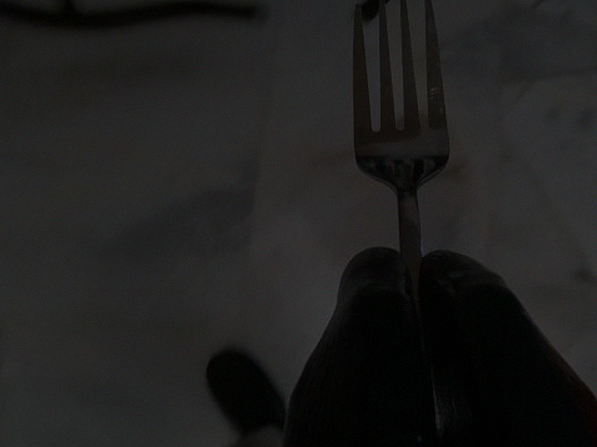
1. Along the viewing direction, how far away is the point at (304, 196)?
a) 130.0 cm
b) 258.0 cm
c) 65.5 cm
c
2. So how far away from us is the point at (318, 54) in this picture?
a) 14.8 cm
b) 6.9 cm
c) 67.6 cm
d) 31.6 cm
c
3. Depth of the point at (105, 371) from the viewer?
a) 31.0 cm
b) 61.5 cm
b
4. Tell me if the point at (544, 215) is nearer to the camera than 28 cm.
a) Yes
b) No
b
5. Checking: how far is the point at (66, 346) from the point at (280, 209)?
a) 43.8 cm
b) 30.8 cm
b
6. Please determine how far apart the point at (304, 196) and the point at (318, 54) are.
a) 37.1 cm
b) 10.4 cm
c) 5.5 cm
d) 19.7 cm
d
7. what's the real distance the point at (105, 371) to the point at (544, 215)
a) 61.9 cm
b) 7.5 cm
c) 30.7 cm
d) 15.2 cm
a
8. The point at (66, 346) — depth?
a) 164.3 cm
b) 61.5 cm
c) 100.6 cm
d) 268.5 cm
b
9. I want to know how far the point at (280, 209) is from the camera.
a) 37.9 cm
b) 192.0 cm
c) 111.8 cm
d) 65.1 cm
d
